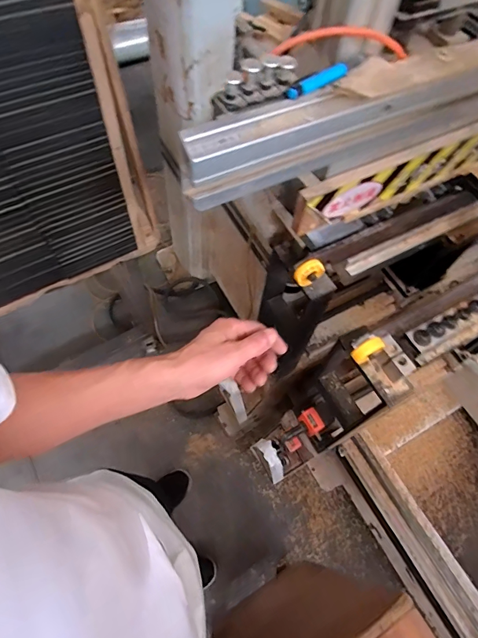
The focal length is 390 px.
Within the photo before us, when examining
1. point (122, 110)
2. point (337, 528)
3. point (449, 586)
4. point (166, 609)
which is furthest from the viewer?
point (337, 528)

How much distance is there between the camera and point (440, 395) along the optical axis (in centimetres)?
161.7

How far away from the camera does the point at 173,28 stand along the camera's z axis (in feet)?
2.944

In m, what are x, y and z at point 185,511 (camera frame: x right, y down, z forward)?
(-0.188, 0.675, 1.385)

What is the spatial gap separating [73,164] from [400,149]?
57.6cm

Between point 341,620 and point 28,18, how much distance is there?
0.948 m

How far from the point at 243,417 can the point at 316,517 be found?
0.470 meters

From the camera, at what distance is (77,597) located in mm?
250

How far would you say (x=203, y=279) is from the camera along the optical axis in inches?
71.45

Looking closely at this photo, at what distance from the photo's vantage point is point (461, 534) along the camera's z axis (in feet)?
4.725

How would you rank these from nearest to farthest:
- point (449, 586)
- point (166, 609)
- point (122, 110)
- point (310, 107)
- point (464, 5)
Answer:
point (166, 609)
point (310, 107)
point (122, 110)
point (464, 5)
point (449, 586)

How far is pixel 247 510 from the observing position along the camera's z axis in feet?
4.531

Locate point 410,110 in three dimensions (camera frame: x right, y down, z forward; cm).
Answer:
(21.6, -26.3, 49.8)

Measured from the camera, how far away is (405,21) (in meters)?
0.746

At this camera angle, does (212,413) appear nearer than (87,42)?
No

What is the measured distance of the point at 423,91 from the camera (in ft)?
1.542

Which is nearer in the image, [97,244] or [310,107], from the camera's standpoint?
[310,107]

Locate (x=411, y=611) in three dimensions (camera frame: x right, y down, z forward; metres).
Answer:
(0.236, 0.400, 0.540)

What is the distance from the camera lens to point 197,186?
41.6cm

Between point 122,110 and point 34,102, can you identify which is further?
point 122,110

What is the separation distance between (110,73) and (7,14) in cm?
16.4

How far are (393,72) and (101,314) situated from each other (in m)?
1.616

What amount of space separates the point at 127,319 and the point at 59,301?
301mm
